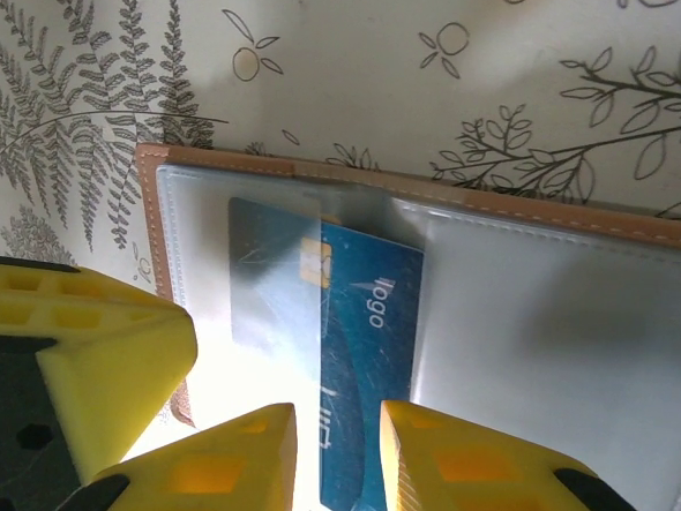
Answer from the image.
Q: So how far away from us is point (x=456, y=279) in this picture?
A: Around 3.5 in.
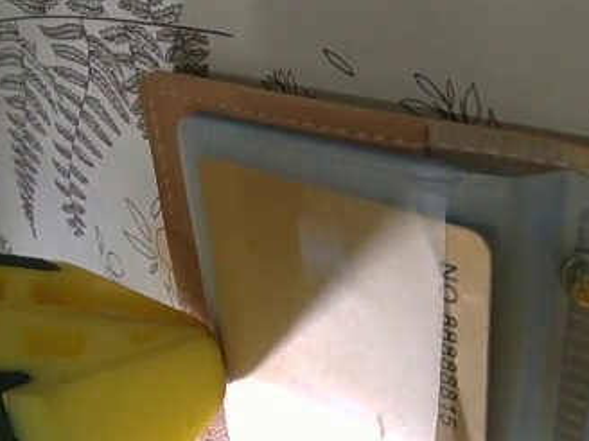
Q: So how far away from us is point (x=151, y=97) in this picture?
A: Around 5.1 in.
